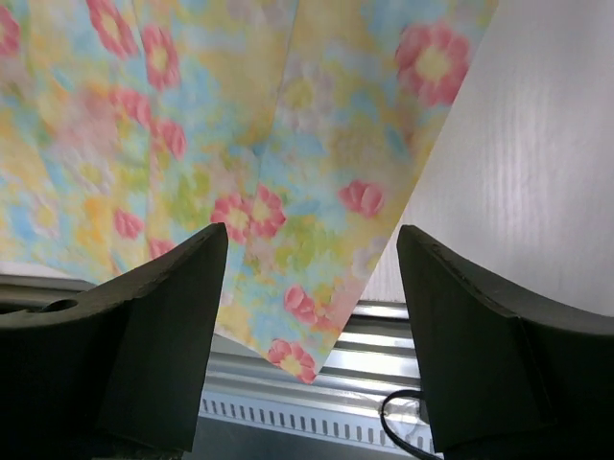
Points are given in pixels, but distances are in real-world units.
The spot at pixel (468, 316) lies at a distance from the spot at pixel (418, 310) of about 0.038 metres.
Relative to the camera, the spot at pixel (525, 157) sits at a depth of 0.198 metres.
Ranking the spot at pixel (89, 321) and the spot at pixel (458, 390) by depth, the farther comes out as the spot at pixel (458, 390).
The spot at pixel (539, 131) has a depth from the camera of 0.193 metres.
Looking through the camera, the spot at pixel (468, 316) is about 0.089 metres away.
The spot at pixel (458, 159) appears at a camera distance of 0.208 metres.
Relative to the camera, the spot at pixel (418, 310) sits at a depth of 0.126 metres.
